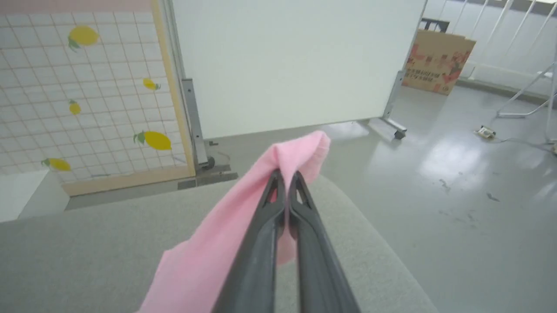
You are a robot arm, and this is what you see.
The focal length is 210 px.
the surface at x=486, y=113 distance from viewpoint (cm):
173.9
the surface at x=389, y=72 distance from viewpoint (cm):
117.2
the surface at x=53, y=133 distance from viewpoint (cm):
64.9
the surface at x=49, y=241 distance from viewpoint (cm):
28.8
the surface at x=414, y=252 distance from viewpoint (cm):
75.7
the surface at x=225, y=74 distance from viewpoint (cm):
89.9
